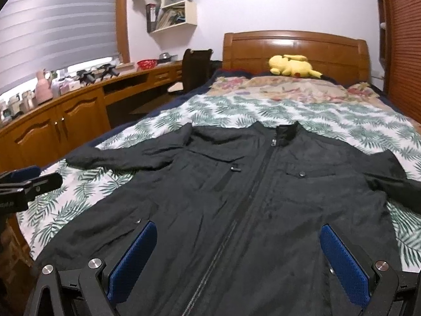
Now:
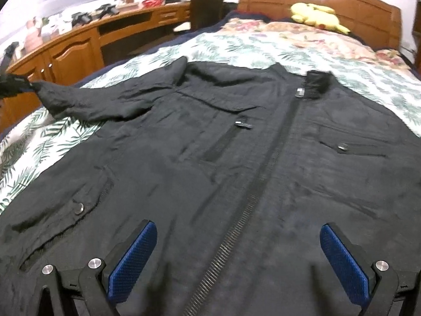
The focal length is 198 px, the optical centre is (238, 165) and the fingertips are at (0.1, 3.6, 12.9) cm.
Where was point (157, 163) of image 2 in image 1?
[185, 193]
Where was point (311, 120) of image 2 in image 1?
[280, 160]
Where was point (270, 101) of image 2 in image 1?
[253, 151]
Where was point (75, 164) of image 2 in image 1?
[125, 196]
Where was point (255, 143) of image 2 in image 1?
[244, 179]
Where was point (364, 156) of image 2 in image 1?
[317, 177]
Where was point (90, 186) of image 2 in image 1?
[140, 208]
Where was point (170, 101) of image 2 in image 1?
[184, 156]
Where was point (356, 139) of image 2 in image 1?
[312, 167]
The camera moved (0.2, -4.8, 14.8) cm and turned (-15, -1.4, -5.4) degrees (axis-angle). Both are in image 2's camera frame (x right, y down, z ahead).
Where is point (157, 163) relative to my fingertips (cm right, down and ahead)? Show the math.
Match in image 1: (185, 193)
Lens distortion: too large to triangulate
Depth by eye ≈ 20.8 cm
Right of the camera ≈ -9.1 cm
Down from the camera ≈ -0.3 cm
Offset = (right, down, depth) - fingertips = (-9.1, -0.3, 20.8) - (0.1, 3.6, 12.9) = (-9.2, -3.9, 7.9) cm
Between the fingers? no
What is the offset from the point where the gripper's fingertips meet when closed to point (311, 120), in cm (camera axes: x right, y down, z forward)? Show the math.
Match in image 1: (280, 160)
Lens distortion: too large to triangulate
Depth by eye ≈ 29.5 cm
Right of the camera ≈ 11.6 cm
Down from the camera ≈ -7.3 cm
Offset = (right, down, depth) - fingertips = (11.6, -7.3, 29.5) - (0.1, 3.6, 12.9) = (11.5, -10.9, 16.6) cm
Between the fingers? no
